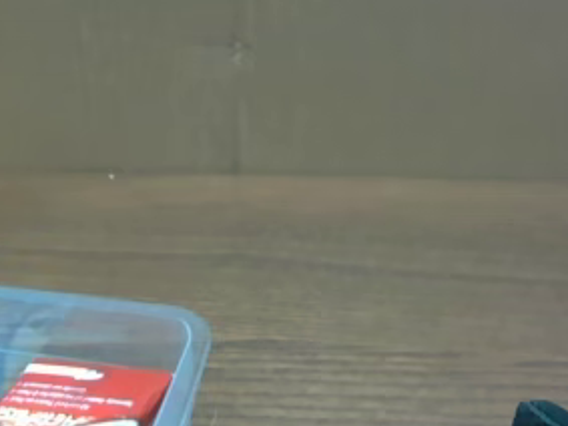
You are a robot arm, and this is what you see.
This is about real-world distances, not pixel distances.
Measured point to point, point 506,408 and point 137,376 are 20.4 cm apart.
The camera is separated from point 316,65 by 59.4 cm.
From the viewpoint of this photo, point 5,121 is 63.8 cm away.
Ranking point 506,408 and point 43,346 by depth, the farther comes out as point 506,408.
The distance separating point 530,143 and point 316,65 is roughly 20.3 cm.
